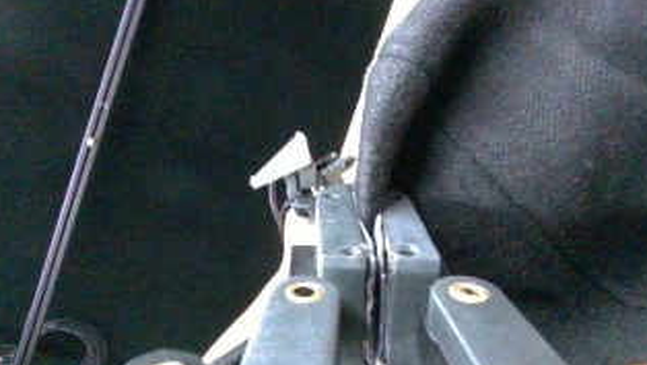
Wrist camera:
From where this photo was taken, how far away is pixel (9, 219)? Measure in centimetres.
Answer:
118.0
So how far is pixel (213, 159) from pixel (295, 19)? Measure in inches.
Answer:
19.2
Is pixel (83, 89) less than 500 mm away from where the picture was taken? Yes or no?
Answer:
no
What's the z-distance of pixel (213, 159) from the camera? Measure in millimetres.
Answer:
1351
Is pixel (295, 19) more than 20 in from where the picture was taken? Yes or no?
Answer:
yes
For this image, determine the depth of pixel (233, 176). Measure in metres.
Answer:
1.388
